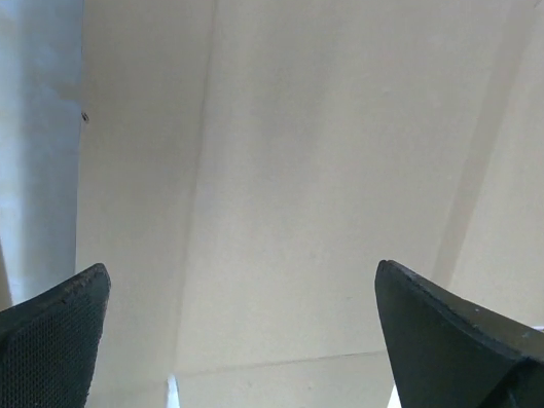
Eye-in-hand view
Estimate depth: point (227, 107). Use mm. 281 millimetres from the camera.
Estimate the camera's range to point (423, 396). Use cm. Somewhere near 11.0 centimetres.
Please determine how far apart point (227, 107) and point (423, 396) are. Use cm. Best guess: 21.3 centimetres.
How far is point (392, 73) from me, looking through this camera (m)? The camera is 0.304 metres from point (392, 73).
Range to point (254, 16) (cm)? About 27.0 centimetres from the camera.
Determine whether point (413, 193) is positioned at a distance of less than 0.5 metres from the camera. yes
